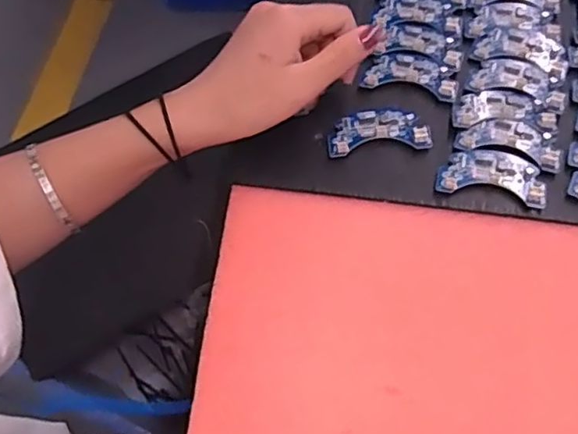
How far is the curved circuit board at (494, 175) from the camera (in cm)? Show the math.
Edges: (440, 168), (545, 186)
Physical span ≈ 6.6 cm
Span in pixels = sqrt((545 - 440)^2 + (186 - 168)^2) = 107 px
Focal length ≈ 620 px
Distance = focal length * physical span / span in pixels = 620 * 6.6 / 107 = 38.2 cm
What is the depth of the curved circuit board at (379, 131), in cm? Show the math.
Edges: (326, 139), (430, 129)
Physical span ≈ 6.8 cm
Span in pixels = sqrt((430 - 326)^2 + (139 - 129)^2) = 104 px
Distance = focal length * physical span / span in pixels = 620 * 6.8 / 104 = 40.5 cm
